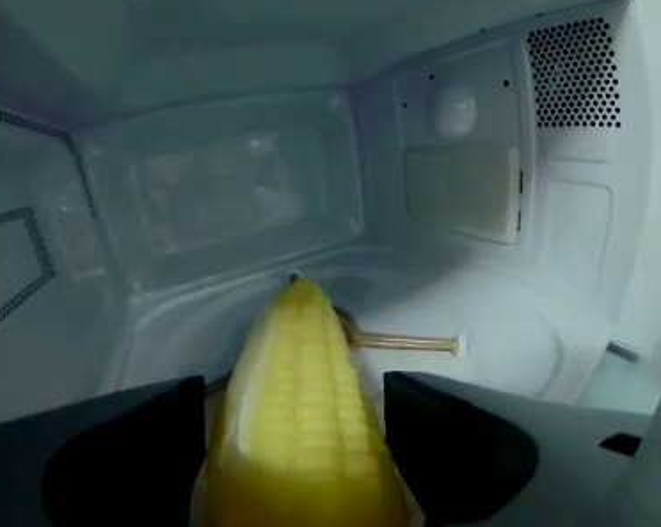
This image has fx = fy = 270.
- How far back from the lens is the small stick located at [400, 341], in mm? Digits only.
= 169
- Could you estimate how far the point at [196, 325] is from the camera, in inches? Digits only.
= 8.0
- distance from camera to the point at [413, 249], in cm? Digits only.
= 26.2
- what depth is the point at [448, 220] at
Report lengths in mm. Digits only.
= 219
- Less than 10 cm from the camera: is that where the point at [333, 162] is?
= no
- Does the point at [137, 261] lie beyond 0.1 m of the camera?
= yes
